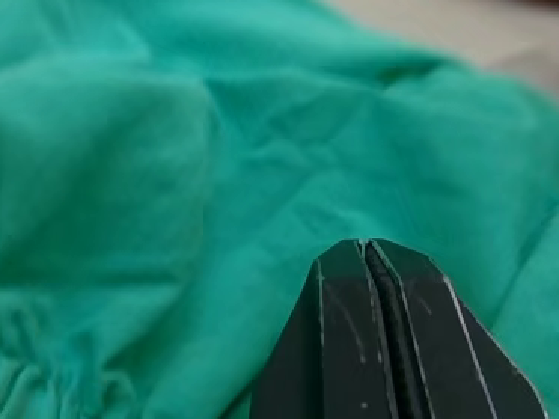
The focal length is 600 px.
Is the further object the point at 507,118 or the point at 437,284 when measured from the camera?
the point at 507,118

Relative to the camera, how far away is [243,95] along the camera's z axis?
0.12 metres

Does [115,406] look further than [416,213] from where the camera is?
No

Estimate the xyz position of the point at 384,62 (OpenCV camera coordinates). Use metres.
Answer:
(0.024, -0.033, 0.130)

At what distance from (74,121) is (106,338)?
0.105ft

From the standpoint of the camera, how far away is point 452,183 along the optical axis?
105 millimetres

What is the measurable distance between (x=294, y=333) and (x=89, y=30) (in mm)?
88

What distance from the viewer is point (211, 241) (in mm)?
100

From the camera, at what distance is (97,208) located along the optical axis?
0.09 metres

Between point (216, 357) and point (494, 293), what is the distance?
47mm

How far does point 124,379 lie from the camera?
80mm

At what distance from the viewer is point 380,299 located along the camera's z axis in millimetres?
72

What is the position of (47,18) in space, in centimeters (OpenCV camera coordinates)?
(-4.6, -3.8, 11.6)

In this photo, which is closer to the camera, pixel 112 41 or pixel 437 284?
pixel 437 284

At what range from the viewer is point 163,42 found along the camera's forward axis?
0.13 meters

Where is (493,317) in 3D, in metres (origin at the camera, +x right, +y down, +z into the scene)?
(0.035, 0.017, 0.093)

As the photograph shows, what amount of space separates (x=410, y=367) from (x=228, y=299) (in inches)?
1.47

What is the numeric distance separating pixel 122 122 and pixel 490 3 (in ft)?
0.59

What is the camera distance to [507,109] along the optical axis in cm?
11.4

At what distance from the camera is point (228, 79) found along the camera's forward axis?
0.12 m

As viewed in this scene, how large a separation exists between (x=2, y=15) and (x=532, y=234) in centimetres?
10.3
